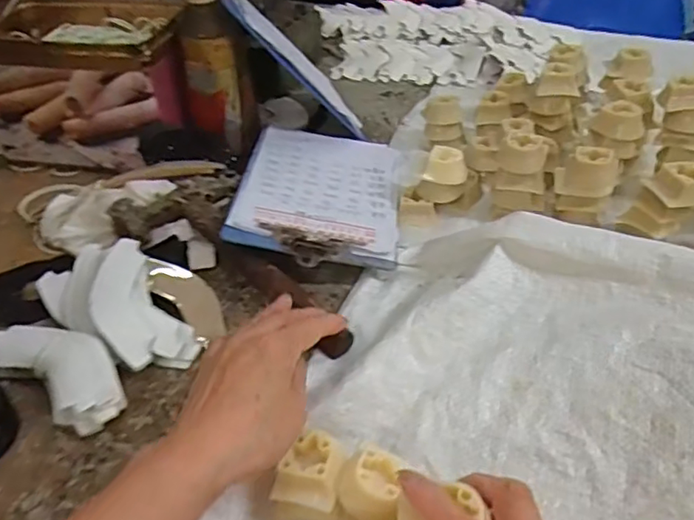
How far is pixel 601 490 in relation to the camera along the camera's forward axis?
346mm

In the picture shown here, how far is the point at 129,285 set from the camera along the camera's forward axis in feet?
1.522

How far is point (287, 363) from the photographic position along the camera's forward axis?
13.19 inches

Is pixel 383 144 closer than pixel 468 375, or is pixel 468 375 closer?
pixel 468 375

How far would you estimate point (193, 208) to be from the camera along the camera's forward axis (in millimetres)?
540

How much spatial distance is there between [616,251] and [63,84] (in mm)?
540

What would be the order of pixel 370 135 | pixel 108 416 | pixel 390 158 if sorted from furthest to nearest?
pixel 370 135 → pixel 390 158 → pixel 108 416

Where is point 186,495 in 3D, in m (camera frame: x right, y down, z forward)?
(-0.073, 0.108, 0.267)

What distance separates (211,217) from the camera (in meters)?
0.529

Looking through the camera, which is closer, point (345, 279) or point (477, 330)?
point (477, 330)

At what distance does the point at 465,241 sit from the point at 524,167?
113 mm

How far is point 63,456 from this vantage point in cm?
38.7

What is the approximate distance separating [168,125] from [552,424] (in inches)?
18.38

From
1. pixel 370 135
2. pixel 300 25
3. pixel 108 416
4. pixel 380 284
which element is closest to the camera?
pixel 108 416

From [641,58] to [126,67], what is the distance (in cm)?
53.1

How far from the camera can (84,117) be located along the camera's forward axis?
2.020 feet

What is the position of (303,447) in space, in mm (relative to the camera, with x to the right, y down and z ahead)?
(-26, 112, 351)

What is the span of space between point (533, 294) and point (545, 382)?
0.072 meters

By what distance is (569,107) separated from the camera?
2.016 ft

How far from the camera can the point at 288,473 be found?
1.103 feet

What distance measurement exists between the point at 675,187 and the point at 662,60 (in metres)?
0.479

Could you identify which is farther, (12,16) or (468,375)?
(12,16)

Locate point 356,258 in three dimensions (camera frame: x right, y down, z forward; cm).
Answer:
(0.8, -0.2, 49.5)
